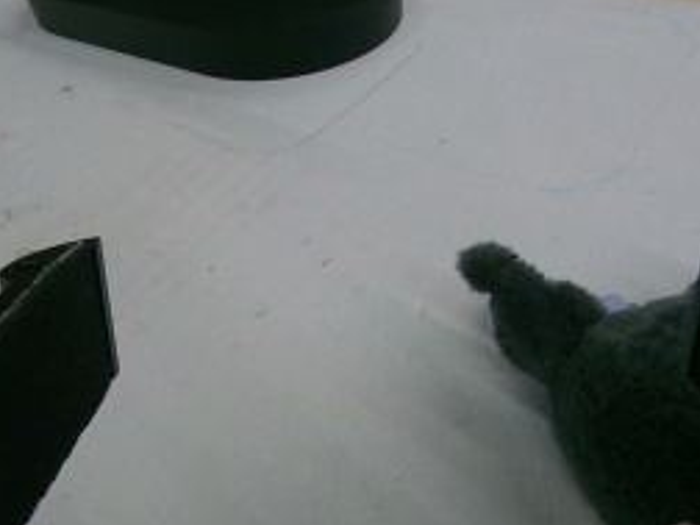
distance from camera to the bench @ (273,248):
23.4 cm
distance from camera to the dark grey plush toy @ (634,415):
12.9 cm
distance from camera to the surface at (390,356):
19.4 cm
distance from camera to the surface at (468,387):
18.4 cm
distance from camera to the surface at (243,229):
24.4 cm
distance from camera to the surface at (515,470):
16.5 cm
